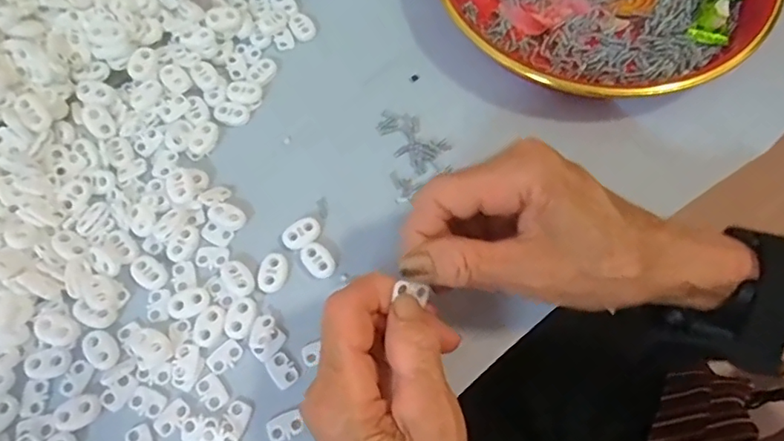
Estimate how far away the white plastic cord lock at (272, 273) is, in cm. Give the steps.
Edge pixels: (272, 253), (272, 292)
True size ~ 2.2 cm
Size in pixels = 292 - 253 = 39 px
Focal length ~ 540 px
Depth = focal length * true size / size in pixels = 540 * 2.2 / 39 = 30.5 cm
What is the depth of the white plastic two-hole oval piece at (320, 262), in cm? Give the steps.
Edge pixels: (307, 244), (328, 277)
True size ~ 2.2 cm
Size in pixels = sqrt((328 - 307)**2 + (277 - 244)**2) = 39 px
Depth = focal length * true size / size in pixels = 540 * 2.2 / 39 = 30.5 cm
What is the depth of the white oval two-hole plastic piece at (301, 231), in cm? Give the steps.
Edge pixels: (283, 243), (319, 222)
True size ~ 2.4 cm
Size in pixels = sqrt((319 - 283)**2 + (243 - 222)**2) = 42 px
Depth = focal length * true size / size in pixels = 540 * 2.4 / 42 = 30.9 cm
